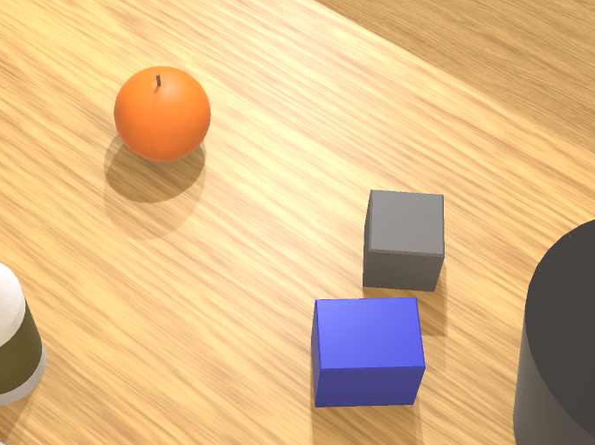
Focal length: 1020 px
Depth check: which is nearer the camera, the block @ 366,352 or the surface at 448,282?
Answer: block @ 366,352
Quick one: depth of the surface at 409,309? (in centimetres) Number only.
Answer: 57.4
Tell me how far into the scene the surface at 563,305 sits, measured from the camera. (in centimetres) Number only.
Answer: 49.5
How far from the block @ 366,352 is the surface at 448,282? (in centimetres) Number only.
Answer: 10.9
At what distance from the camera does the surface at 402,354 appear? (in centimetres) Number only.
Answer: 55.8
